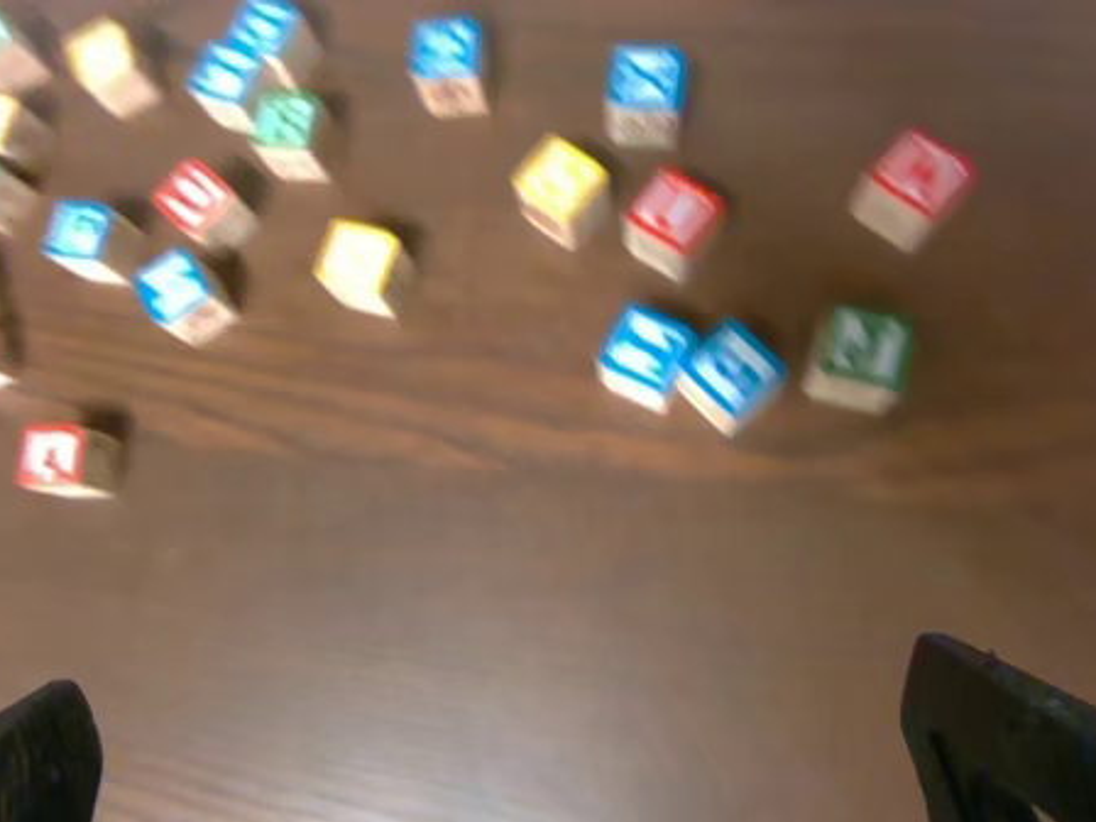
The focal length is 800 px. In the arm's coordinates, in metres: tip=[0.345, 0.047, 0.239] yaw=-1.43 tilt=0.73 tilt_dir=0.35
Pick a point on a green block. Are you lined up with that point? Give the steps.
Green block: at (864, 341)
Spot straight below the gripper: (587, 684)
Gap right in the image ~ 0.114 m
Gap up in the image ~ 0.129 m
Image right, in the arm's axes = (cos(yaw), sin(yaw)) = (cos(-1.43), sin(-1.43)) = (0.140, -0.990)
Image up, in the arm's axes = (-sin(yaw), cos(yaw)) = (0.990, 0.140)
Move = gap right * image right + gap up * image up = 0.114 * (0.140, -0.990) + 0.129 * (0.990, 0.140) = (0.144, -0.095) m
Target = tip + move = (0.345, 0.047) + (0.144, -0.095) = (0.489, -0.048) m
Distance to move = sqrt(0.144**2 + (-0.095)**2) = 0.173 m
Lined up (within 0.02 m)? 0.173 >= 0.02, so no
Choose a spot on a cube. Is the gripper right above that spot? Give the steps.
Cube: at (913, 187)
Spot straight below the gripper: (587, 684)
Gap right in the image ~ 0.141 m
Gap up in the image ~ 0.193 m
Image right, in the arm's axes = (cos(yaw), sin(yaw)) = (cos(-1.43), sin(-1.43)) = (0.140, -0.990)
Image up, in the arm's axes = (-sin(yaw), cos(yaw)) = (0.990, 0.140)
Move = gap right * image right + gap up * image up = 0.141 * (0.140, -0.990) + 0.193 * (0.990, 0.140) = (0.211, -0.113) m
Target = tip + move = (0.345, 0.047) + (0.211, -0.113) = (0.556, -0.066) m
Distance to move = sqrt(0.211**2 + (-0.113)**2) = 0.239 m
Lined up (within 0.02 m)? 0.239 >= 0.02, so no
